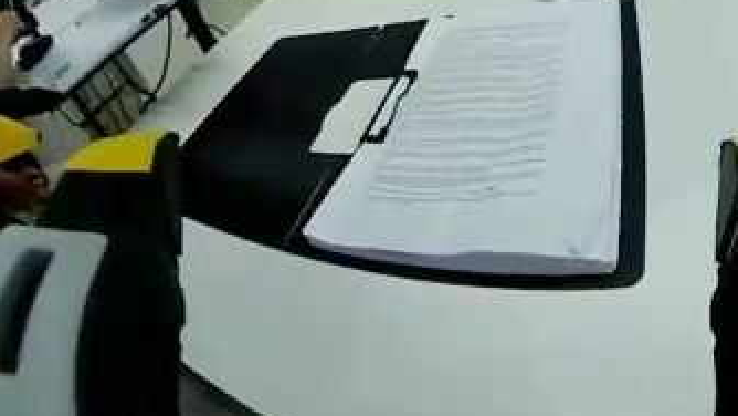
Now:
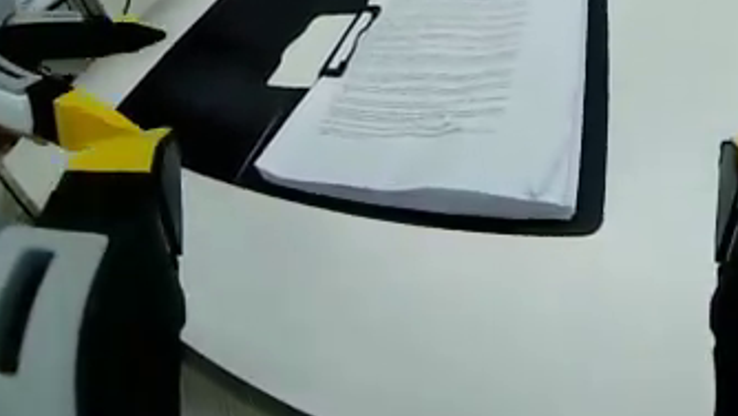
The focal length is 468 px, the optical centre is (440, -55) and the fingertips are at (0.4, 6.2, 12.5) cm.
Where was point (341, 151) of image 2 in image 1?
[387, 217]
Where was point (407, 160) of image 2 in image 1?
[452, 224]
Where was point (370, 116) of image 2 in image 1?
[413, 181]
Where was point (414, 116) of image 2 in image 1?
[456, 180]
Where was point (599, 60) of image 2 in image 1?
[635, 114]
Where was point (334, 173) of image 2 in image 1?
[382, 239]
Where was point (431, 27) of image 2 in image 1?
[469, 90]
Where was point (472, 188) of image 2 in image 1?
[516, 249]
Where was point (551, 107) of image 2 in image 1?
[590, 165]
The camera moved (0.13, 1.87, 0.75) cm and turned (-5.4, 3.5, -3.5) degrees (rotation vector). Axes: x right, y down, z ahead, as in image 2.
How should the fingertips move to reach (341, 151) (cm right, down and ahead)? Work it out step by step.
Match in image 1: (387, 217)
Lens distortion: too large to triangulate
Depth by eye ~ 28.7 cm
Right of the camera ~ -6.6 cm
Down from the camera ~ 13.8 cm
From the fingertips = (right, down, depth) - fingertips = (-6.6, 13.8, 28.7) - (0.4, 6.2, 12.5) = (-7.0, 7.6, 16.2) cm
Between the fingers? no
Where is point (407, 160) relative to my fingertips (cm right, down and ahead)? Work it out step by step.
Match in image 1: (452, 224)
Lens distortion: too large to triangulate
Depth by eye ~ 26.7 cm
Right of the camera ~ -2.0 cm
Down from the camera ~ 13.3 cm
From the fingertips = (right, down, depth) - fingertips = (-2.0, 13.3, 26.7) - (0.4, 6.2, 12.5) = (-2.4, 7.1, 14.2) cm
Between the fingers? no
